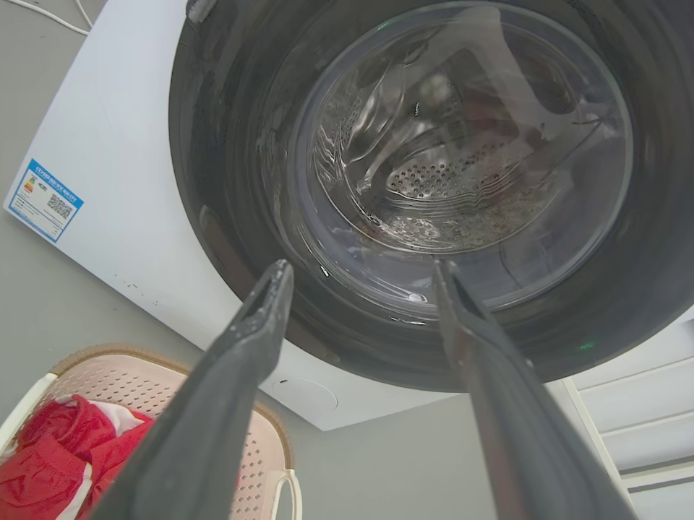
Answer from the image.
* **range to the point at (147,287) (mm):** 522
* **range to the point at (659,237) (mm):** 287
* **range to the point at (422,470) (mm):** 879
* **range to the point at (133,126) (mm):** 361
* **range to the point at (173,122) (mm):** 318
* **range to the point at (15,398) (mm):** 418
